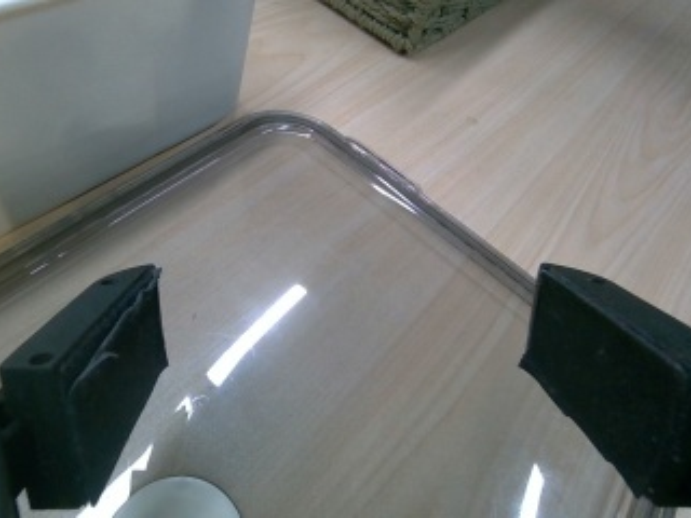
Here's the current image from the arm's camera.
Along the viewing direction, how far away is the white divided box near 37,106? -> 4.7 in
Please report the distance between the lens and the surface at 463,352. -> 6.6 in
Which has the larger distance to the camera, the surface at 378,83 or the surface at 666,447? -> The surface at 378,83
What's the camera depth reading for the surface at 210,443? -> 5.1 in
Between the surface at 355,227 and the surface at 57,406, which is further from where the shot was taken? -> The surface at 355,227
